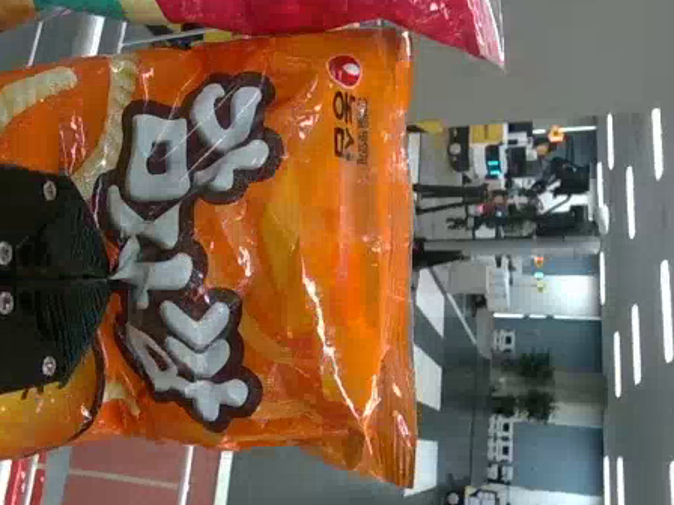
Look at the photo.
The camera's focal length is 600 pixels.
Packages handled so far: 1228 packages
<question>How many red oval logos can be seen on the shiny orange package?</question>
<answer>One</answer>
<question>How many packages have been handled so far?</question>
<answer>So far, 1228 packages have been handled.</answer>
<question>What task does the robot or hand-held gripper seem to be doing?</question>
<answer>Picking up a bag of snacks</answer>
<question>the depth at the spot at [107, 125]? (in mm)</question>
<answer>173mm</answer>
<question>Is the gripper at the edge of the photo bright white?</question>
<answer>No, the gripper is black.</answer>
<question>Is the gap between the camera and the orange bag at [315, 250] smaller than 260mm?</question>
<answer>Yes</answer>
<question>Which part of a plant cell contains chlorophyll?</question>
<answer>The chloroplast</answer>
